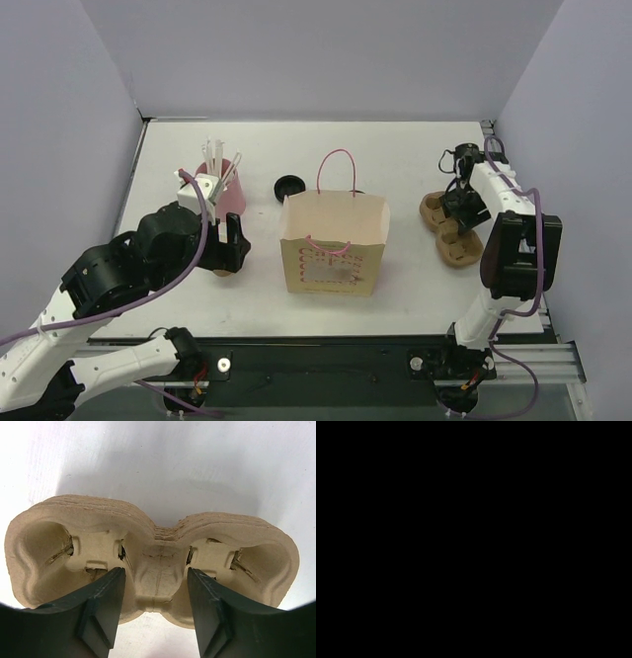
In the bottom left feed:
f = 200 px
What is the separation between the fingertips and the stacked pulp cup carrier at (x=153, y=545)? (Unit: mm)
21

